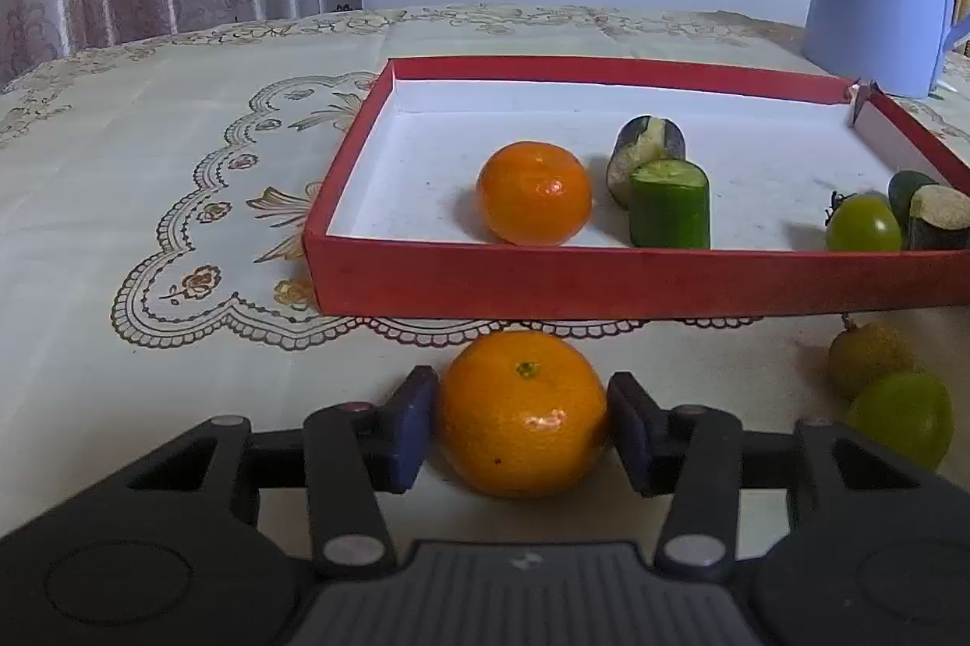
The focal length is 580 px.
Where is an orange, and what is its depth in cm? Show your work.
Location: (522, 404)
Opposite edges: (437, 414), (606, 414)
Size in the image = 606 - 437 = 169 px
Actual size ≈ 3.9 cm
Depth = focal length * actual size / size in the image = 580 * 3.9 / 169 = 13.4 cm
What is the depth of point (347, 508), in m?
0.069
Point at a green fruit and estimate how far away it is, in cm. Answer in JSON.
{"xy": [903, 411], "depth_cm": 13.0}
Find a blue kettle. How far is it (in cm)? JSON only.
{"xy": [882, 0], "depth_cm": 44.0}
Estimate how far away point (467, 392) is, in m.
0.128
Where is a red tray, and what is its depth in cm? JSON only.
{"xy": [769, 127], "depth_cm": 34.8}
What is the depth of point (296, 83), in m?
0.395
